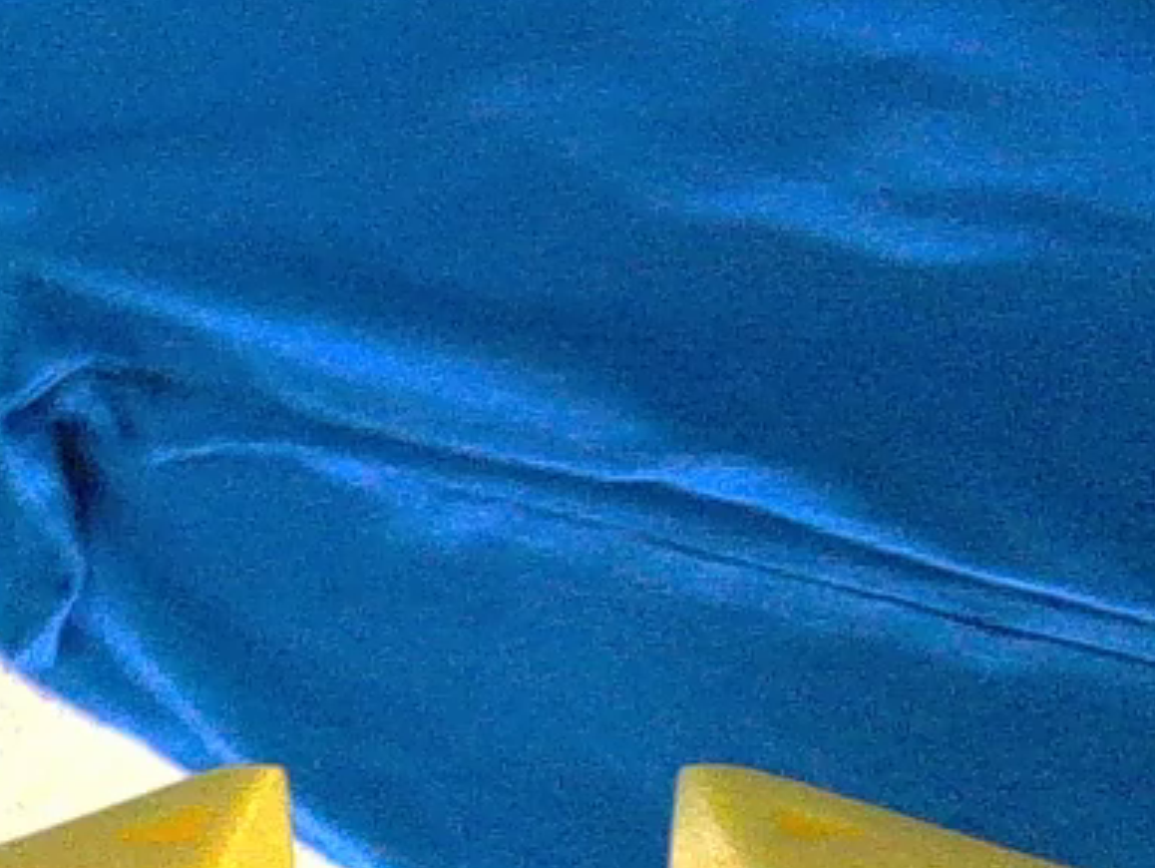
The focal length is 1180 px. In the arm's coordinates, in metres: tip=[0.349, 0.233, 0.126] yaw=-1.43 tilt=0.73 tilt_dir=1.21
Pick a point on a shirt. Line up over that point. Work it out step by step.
Shirt: pixel (698, 252)
Spot straight below the gripper: (918, 535)
Error right in the picture ≈ -0.037 m
Error up in the picture ≈ 0.042 m
Picture right, in the arm's axes = (cos(yaw), sin(yaw)) = (cos(-1.43), sin(-1.43)) = (0.140, -0.990)
Picture up, in the arm's axes = (-sin(yaw), cos(yaw)) = (0.990, 0.140)
Move = error right × picture right + error up × picture up = -0.037 × (0.140, -0.990) + 0.042 × (0.990, 0.140) = (0.036, 0.043) m
Goal = tip + move = (0.349, 0.233) + (0.036, 0.043) = (0.385, 0.276) m
Distance to move = √(0.036² + 0.043²) = 0.056 m
Lined up to begin with (within 0.02 m)? 0.056 ≥ 0.02, so no
